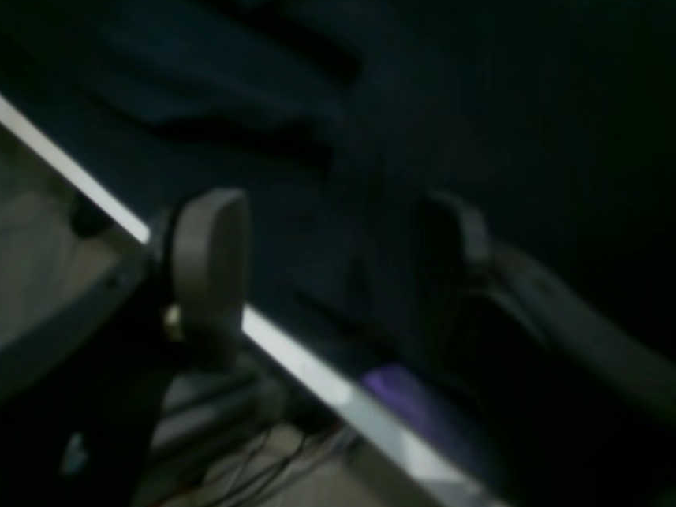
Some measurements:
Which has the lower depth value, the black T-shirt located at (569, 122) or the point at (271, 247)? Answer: The black T-shirt located at (569, 122).
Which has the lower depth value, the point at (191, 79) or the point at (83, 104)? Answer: The point at (191, 79).
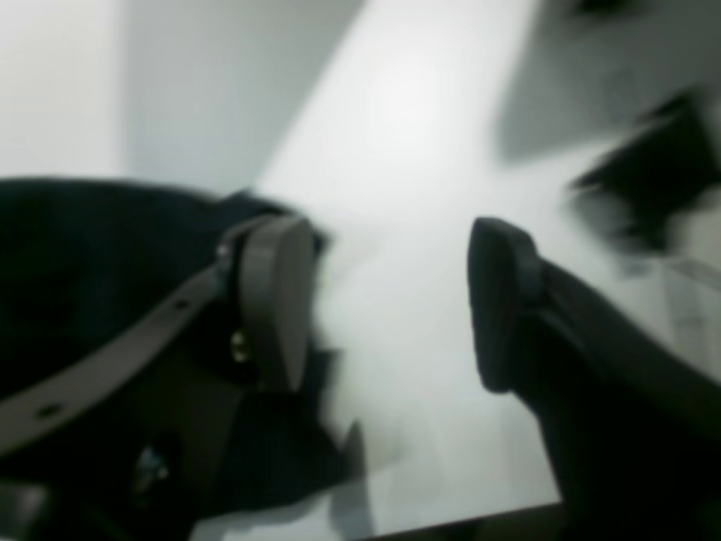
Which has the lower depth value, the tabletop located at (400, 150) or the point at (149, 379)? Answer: The point at (149, 379).
